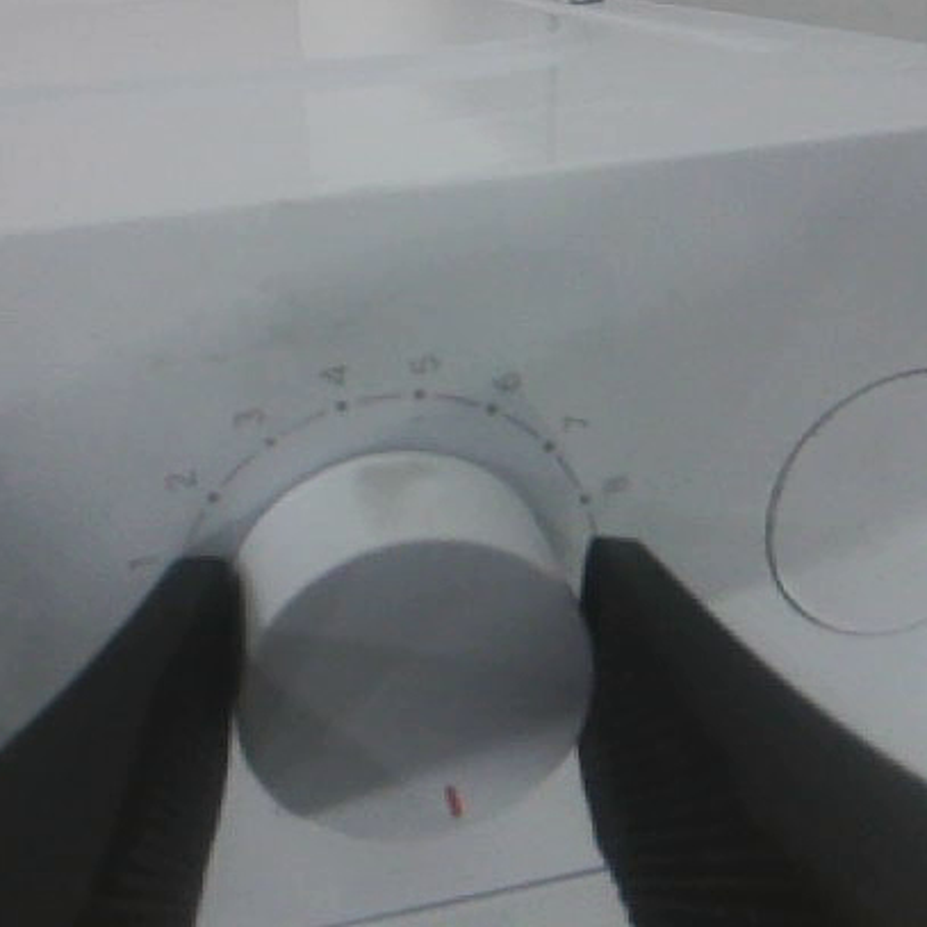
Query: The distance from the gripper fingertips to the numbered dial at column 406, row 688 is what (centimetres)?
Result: 1.2
